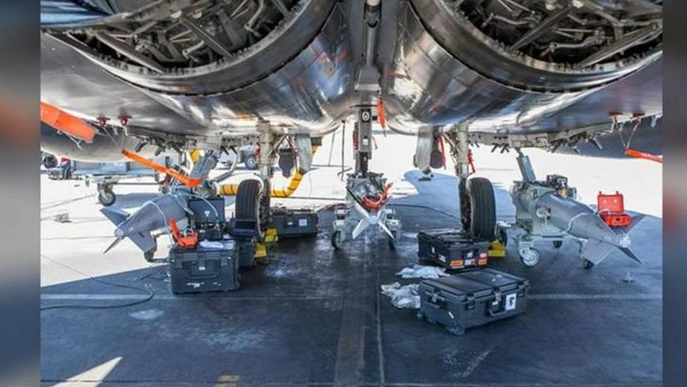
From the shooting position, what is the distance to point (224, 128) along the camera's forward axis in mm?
7178

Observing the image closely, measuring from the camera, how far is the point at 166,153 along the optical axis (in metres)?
11.4

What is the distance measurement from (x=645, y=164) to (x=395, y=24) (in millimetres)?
35534

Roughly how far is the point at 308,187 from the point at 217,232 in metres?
13.6

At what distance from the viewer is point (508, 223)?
33.7ft

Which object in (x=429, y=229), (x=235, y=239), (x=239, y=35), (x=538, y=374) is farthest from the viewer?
(x=429, y=229)

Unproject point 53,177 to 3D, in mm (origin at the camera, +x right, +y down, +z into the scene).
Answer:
(-13611, -750, 24628)

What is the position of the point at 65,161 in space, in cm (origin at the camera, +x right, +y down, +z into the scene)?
(-1257, -143, 2364)

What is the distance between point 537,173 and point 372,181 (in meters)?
24.0

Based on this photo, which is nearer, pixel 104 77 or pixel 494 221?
pixel 104 77

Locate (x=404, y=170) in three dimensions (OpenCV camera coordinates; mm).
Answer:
(3755, -1448, 32074)

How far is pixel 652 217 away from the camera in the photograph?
1332 cm

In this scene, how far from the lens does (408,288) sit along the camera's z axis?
676cm

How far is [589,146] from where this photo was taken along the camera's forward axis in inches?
458

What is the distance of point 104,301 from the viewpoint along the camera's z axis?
6.70m

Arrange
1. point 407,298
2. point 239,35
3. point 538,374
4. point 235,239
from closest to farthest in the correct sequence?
point 239,35, point 538,374, point 407,298, point 235,239

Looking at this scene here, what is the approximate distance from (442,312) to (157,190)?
1744 cm

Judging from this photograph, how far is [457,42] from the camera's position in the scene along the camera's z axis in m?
3.61

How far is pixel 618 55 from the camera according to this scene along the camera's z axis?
3472 mm

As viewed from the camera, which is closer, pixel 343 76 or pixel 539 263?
pixel 343 76

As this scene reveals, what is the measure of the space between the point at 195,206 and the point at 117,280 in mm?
2206

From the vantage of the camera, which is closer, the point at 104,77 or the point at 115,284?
the point at 104,77

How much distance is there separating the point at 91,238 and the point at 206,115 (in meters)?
7.49
